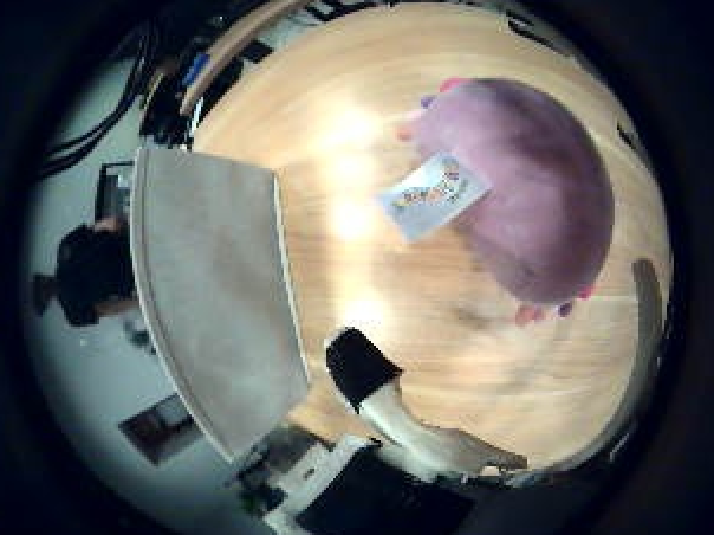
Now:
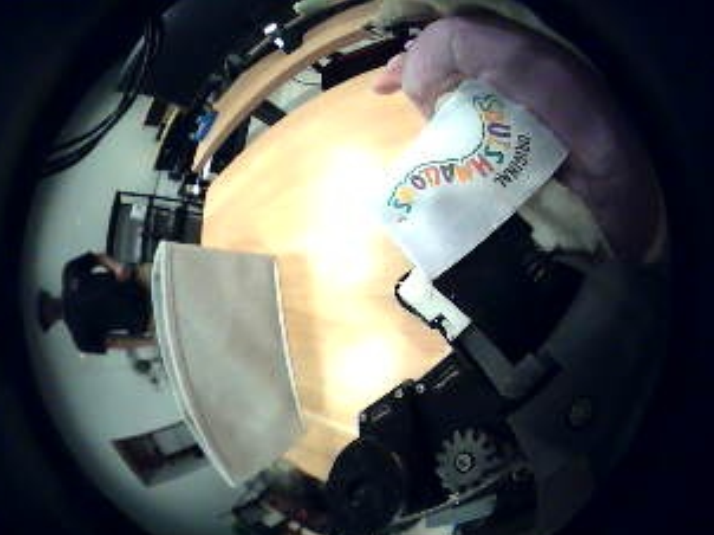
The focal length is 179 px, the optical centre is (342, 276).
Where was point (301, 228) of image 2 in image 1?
[308, 133]
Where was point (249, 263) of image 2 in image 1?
[243, 173]
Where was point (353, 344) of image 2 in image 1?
[375, 264]
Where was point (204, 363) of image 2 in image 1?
[181, 292]
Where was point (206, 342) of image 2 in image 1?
[185, 263]
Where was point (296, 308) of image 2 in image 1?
[301, 228]
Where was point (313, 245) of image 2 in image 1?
[323, 148]
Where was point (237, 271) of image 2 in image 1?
[228, 178]
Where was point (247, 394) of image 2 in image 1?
[239, 335]
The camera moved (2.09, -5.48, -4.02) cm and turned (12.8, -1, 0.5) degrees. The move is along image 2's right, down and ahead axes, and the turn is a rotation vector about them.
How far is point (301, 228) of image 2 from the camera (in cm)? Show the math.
In image 1: (308, 133)
Lens distortion: too large to triangulate
Estimated depth ≈ 24.2 cm
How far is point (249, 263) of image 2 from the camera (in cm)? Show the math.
In image 1: (243, 173)
Lens distortion: too large to triangulate
Estimated depth ≈ 22.4 cm
